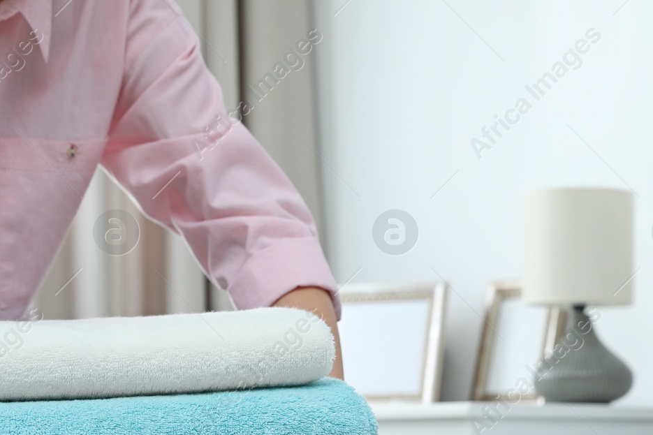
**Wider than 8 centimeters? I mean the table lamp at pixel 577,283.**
yes

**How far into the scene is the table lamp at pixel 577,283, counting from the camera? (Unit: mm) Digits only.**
2741

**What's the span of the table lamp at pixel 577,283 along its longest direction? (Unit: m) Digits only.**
0.353

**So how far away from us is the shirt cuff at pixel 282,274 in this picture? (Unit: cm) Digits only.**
142.0

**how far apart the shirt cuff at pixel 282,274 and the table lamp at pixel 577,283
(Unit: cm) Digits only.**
141.7

